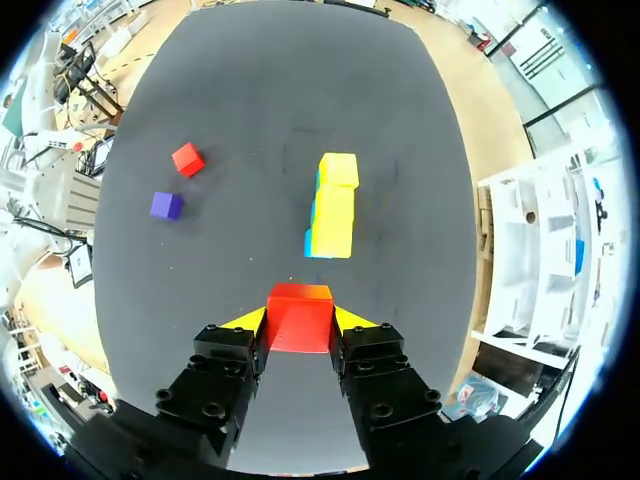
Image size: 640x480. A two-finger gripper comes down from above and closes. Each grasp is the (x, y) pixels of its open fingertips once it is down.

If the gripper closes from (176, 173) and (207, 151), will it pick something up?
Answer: Yes

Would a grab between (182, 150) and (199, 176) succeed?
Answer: Yes

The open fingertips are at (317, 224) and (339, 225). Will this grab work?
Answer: No

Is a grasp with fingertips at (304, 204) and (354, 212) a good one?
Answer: Yes

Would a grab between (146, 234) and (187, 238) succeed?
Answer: No

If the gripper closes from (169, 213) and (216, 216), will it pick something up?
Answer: No

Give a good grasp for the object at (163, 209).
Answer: [[166, 224], [174, 191]]

